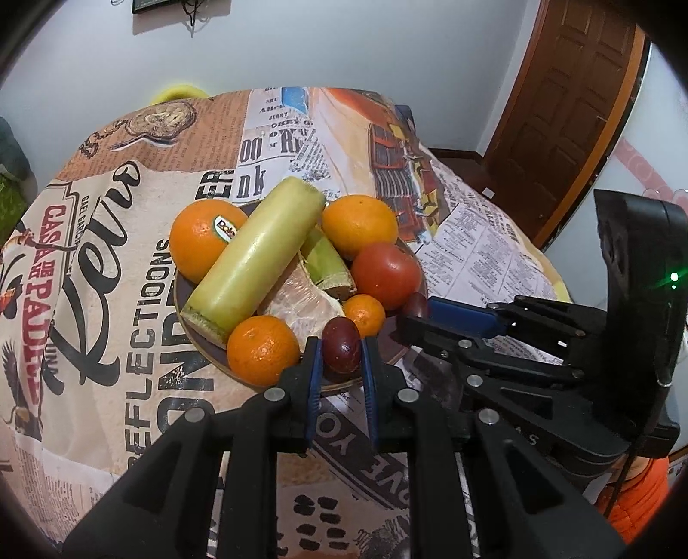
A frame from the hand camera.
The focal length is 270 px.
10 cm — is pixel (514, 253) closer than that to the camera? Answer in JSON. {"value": false}
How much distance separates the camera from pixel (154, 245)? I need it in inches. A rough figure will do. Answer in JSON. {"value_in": 8}
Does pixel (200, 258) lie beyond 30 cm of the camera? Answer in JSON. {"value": false}
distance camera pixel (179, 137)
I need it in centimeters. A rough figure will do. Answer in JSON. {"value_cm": 30}
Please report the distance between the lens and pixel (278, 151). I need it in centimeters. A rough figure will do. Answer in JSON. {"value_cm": 31}
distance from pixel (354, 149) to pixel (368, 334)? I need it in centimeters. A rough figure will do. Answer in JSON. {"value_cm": 27}
